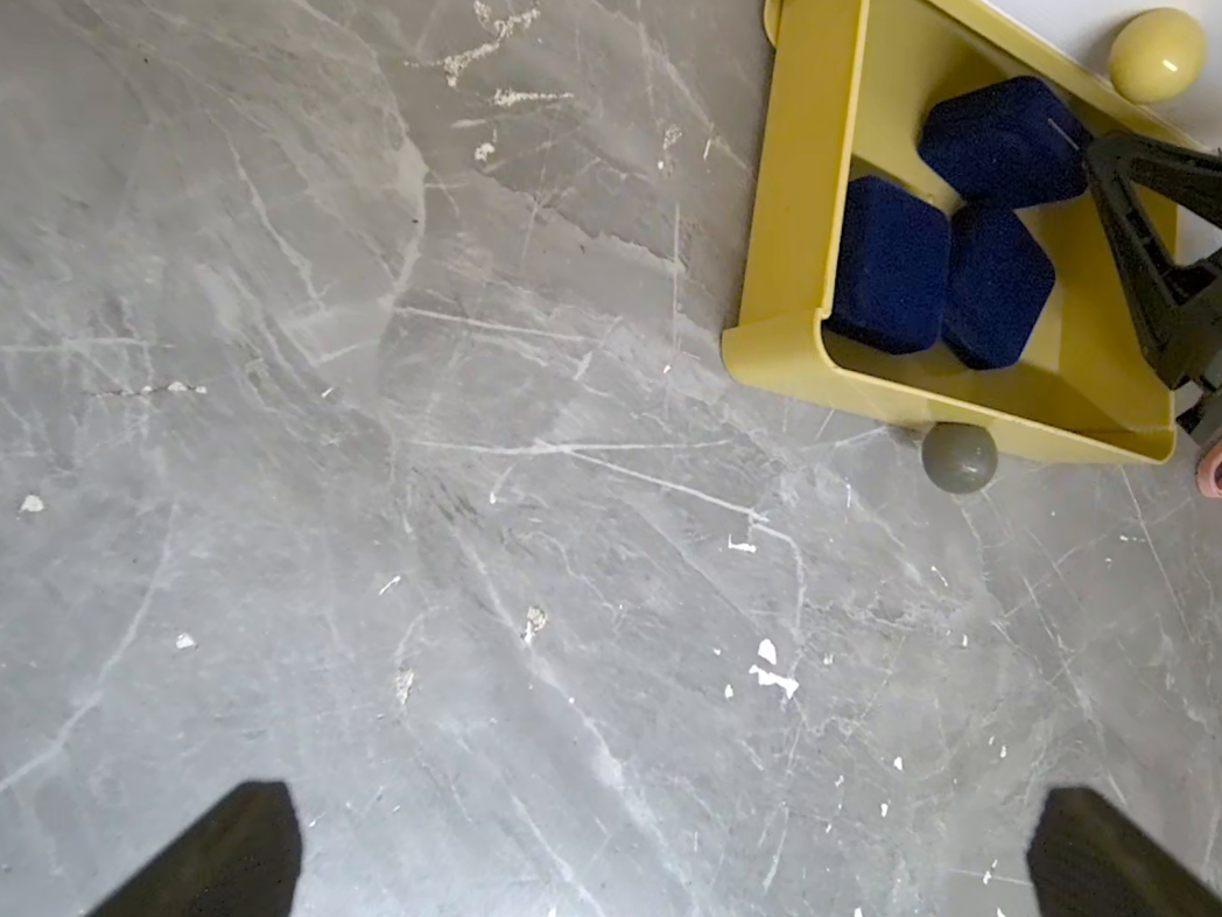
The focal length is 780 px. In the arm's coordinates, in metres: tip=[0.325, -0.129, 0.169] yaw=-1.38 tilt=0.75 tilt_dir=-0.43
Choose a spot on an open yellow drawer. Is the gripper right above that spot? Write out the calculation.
Open yellow drawer: pixel (798, 194)
Where the gripper would land: (395, 624)
Offset right in the image ≈ 0.125 m
Offset up in the image ≈ 0.136 m
Image right, in the arm's axes = (cos(yaw), sin(yaw)) = (cos(-1.38), sin(-1.38)) = (0.190, -0.982)
Image up, in the arm's axes = (-sin(yaw), cos(yaw)) = (0.982, 0.190)
Move = offset right · image right + offset up · image up = 0.125 · (0.190, -0.982) + 0.136 · (0.982, 0.190) = (0.157, -0.097) m
Target = tip + move = (0.325, -0.129) + (0.157, -0.097) = (0.482, -0.226) m
Length of the move = √(0.157² + (-0.097)²) = 0.185 m
Lined up (within 0.02 m)? 0.185 ≥ 0.02, so no
